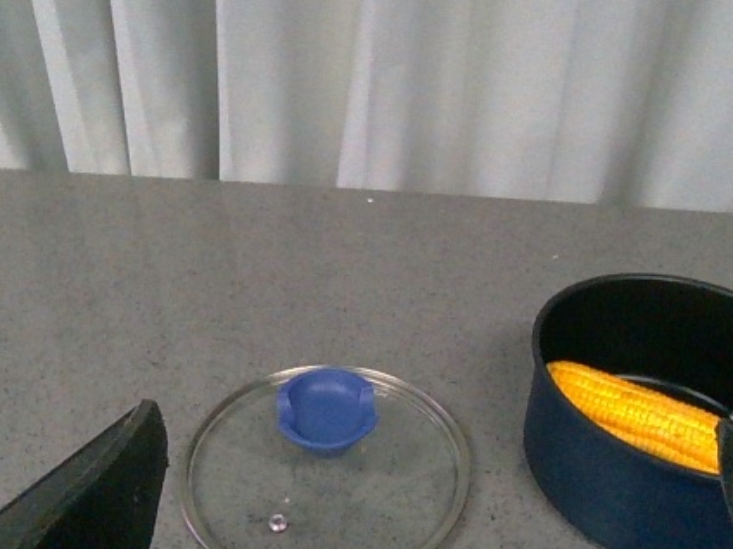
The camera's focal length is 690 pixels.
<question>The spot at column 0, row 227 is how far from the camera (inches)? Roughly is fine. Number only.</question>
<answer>27</answer>
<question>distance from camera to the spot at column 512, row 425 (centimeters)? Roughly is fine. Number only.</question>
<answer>44</answer>
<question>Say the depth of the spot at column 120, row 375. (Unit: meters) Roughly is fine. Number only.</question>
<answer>0.48</answer>
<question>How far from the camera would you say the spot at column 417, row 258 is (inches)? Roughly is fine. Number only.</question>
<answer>25</answer>
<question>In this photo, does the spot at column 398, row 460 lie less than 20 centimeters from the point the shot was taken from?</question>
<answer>No.</answer>
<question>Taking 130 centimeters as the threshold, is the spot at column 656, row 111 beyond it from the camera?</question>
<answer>No.</answer>
